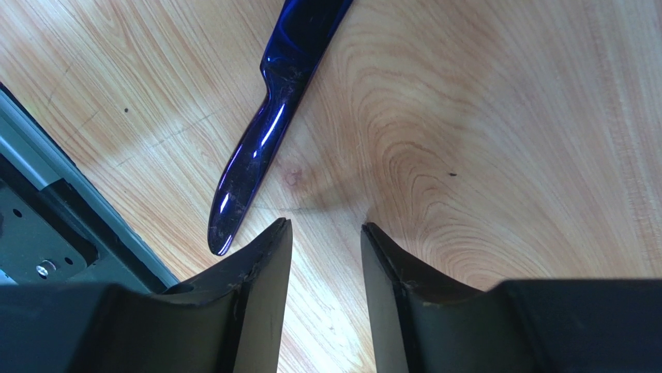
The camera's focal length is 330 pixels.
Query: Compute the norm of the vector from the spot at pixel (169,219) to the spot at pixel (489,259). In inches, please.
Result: I get 6.5 in.
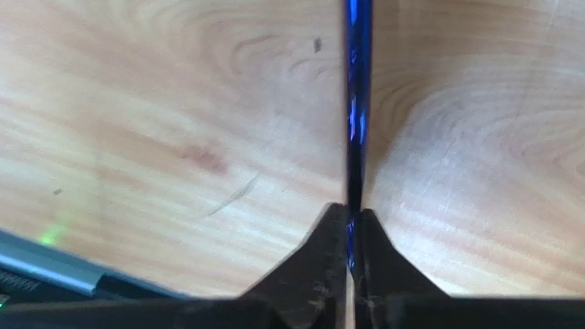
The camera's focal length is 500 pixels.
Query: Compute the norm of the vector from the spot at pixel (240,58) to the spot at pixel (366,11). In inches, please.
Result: I get 1.5 in.
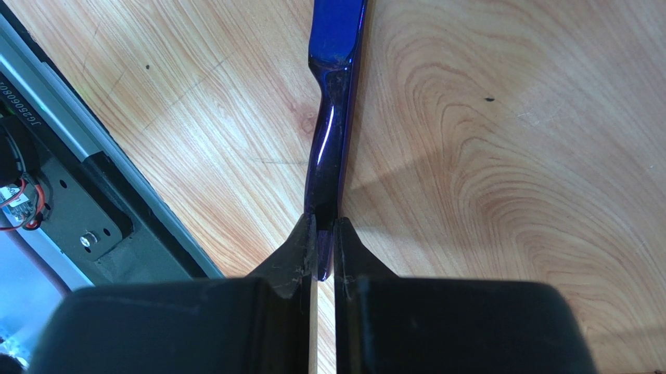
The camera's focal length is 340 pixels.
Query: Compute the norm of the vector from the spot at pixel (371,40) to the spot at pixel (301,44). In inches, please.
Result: I get 1.0 in.
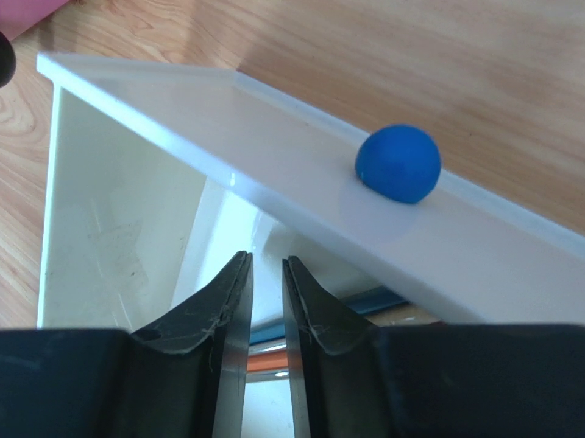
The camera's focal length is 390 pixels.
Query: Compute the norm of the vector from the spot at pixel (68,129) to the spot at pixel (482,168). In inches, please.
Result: I get 4.7 in.
